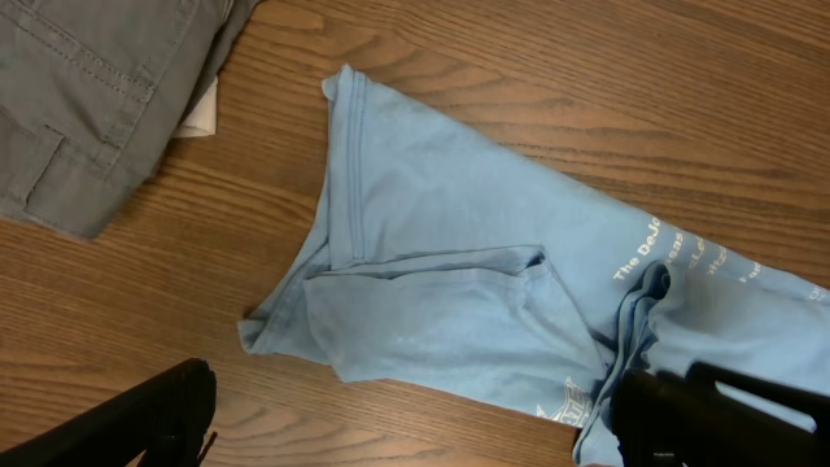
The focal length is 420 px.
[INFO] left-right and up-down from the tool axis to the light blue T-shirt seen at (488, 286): Right 0.05 meters / down 0.09 meters
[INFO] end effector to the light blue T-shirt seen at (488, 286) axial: 0.19 meters
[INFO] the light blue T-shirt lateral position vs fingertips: Right 0.05 meters
